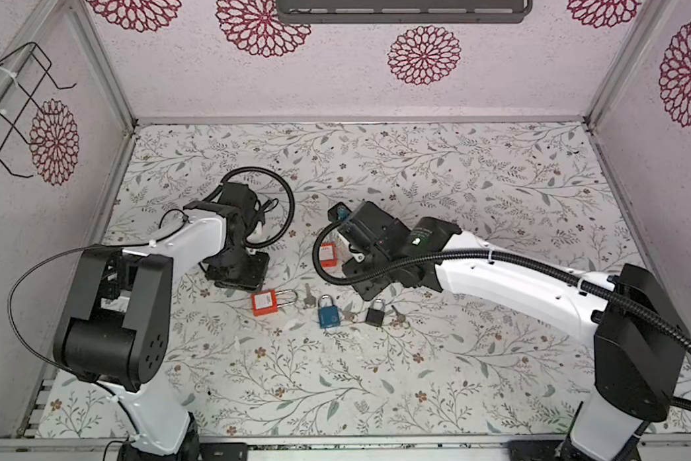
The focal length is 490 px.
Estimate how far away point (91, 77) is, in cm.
112.3
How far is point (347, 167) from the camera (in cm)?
114.7
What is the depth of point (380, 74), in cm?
118.7
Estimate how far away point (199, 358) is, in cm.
87.1
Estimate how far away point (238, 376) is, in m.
0.850
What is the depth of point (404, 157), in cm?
116.7
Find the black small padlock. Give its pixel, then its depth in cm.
(376, 318), 91.5 cm
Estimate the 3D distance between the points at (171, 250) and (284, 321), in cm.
42.0
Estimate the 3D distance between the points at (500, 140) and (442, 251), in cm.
70.5
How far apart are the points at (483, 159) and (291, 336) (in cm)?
60.1
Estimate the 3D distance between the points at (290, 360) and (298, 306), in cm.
10.1
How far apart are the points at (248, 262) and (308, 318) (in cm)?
17.5
